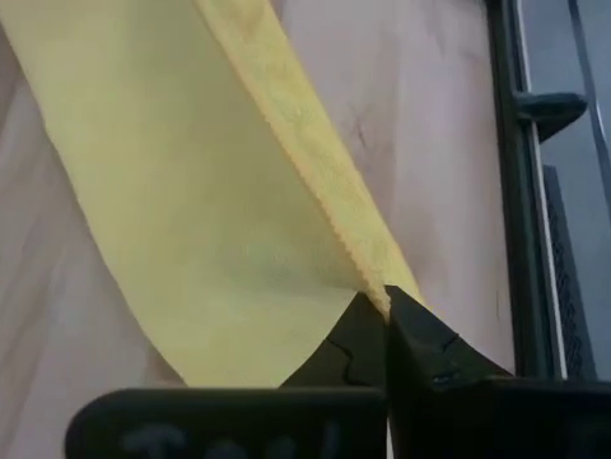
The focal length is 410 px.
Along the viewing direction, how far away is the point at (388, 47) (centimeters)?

33 cm.

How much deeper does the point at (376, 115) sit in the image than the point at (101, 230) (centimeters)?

9 cm.

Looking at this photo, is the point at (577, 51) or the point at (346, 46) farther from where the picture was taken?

The point at (577, 51).

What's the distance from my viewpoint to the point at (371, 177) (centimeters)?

28 cm.

